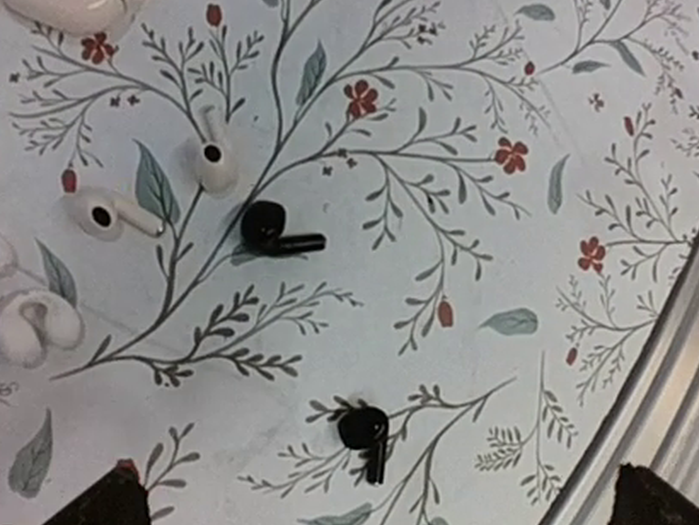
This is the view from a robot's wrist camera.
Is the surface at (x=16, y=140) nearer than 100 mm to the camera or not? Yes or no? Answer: No.
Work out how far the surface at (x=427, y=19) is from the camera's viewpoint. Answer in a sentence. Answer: The scene depth at the surface at (x=427, y=19) is 239 mm.
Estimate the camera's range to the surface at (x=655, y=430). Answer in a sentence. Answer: The image puts the surface at (x=655, y=430) at a depth of 266 mm.
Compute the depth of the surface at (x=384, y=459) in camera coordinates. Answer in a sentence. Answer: Measured from the camera, the surface at (x=384, y=459) is 209 mm away.
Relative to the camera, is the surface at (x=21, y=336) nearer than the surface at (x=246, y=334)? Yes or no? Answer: Yes.
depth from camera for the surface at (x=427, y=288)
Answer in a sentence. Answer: The surface at (x=427, y=288) appears at a camera distance of 225 mm.
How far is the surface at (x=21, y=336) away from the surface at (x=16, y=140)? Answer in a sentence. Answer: Measured in 3D, the distance from the surface at (x=21, y=336) to the surface at (x=16, y=140) is 66 mm.
